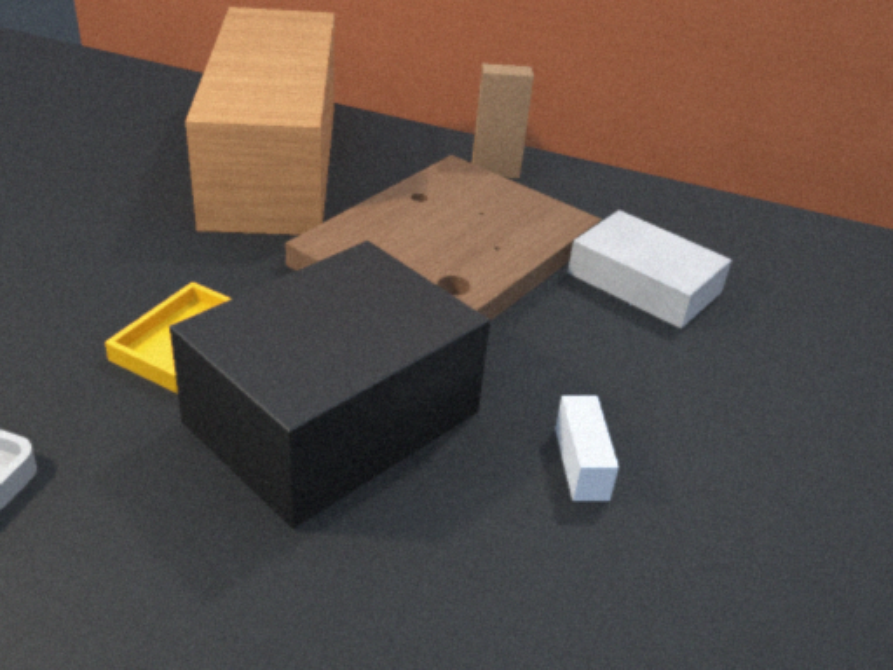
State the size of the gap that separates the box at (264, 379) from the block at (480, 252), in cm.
2
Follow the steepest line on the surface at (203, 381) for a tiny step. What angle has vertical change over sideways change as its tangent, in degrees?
90
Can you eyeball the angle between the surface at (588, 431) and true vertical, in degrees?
90
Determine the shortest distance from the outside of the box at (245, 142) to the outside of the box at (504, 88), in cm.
13
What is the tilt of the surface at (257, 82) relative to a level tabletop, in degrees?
0
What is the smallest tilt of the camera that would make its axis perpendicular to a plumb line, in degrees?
38
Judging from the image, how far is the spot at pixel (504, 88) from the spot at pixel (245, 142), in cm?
24
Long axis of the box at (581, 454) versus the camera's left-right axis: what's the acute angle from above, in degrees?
86
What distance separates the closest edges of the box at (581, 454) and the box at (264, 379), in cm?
5
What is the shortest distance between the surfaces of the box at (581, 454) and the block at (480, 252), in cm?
10
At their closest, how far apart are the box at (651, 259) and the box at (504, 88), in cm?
12
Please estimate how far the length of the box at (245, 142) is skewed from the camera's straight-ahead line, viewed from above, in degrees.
6
